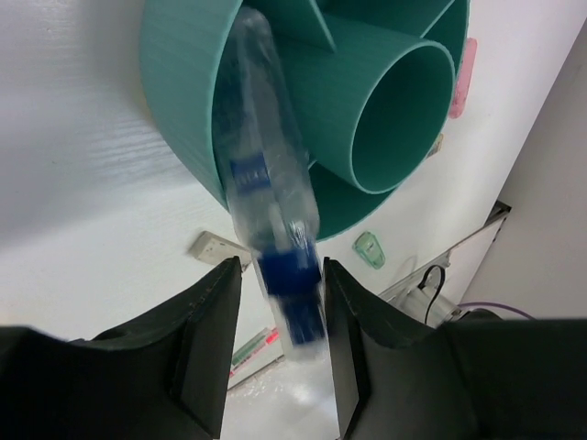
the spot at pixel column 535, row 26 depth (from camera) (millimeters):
416
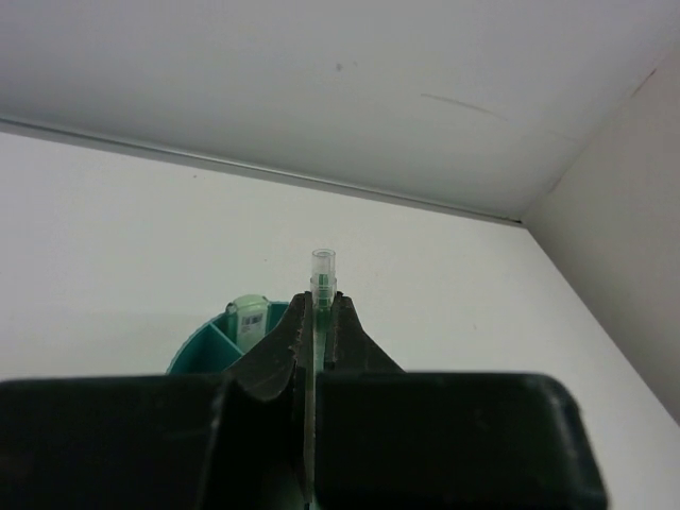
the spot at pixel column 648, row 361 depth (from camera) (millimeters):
638
